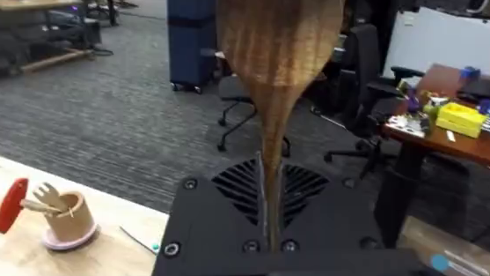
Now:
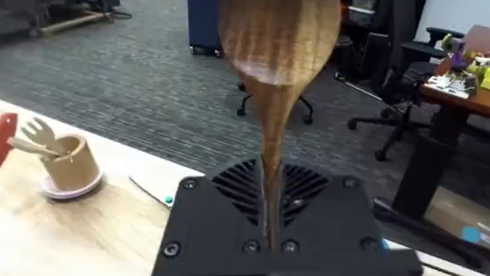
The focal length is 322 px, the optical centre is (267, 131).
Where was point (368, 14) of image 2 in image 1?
[339, 52]
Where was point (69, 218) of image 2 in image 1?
[68, 267]
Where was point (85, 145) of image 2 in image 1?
[83, 200]
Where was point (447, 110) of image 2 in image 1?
[408, 146]
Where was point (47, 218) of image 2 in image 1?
[48, 267]
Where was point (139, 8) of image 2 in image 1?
[120, 45]
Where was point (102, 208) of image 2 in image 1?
[97, 257]
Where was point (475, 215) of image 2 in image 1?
[442, 243]
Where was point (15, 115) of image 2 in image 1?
[26, 180]
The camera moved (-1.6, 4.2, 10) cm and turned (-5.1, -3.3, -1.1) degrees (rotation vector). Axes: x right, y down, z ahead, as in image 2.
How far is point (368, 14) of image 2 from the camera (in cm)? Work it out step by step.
Same point in image 1: (339, 52)
Lens distortion: small
Corrected for the turn = (339, 52) rotated by (5.1, 3.3, 1.1) degrees = (363, 21)
Shift in y = 21 − 14 = 7 px, too small to triangulate
Depth by eye ≈ 335.3 cm
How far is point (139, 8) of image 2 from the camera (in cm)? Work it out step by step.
Same point in image 1: (120, 45)
Lens distortion: small
Corrected for the turn = (120, 45) rotated by (5.1, 3.3, 1.1) degrees = (140, 13)
Shift in y = 13 − 8 = 5 px, too small to triangulate
Depth by eye ≈ 486.2 cm
